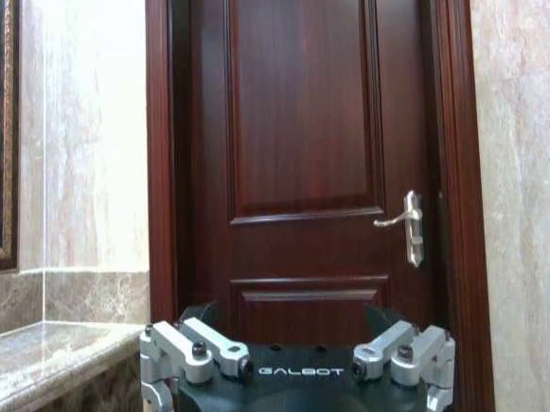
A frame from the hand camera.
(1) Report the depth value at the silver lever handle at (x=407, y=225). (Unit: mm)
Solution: About 771 millimetres.
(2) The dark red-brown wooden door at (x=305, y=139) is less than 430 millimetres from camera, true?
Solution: No
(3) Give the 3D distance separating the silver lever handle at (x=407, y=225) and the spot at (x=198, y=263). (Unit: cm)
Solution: The distance is about 58.9 centimetres.
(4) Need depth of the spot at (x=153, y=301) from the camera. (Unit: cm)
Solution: 83.3 centimetres, roughly.
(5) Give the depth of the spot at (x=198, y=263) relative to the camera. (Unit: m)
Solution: It's roughly 0.926 metres from the lens.
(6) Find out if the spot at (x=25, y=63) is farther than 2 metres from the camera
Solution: No
